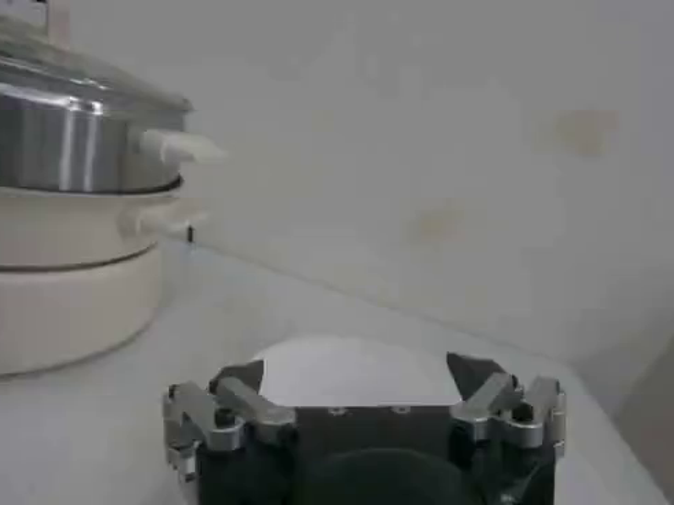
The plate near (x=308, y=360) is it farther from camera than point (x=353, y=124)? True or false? false
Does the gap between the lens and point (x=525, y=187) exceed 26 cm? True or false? true
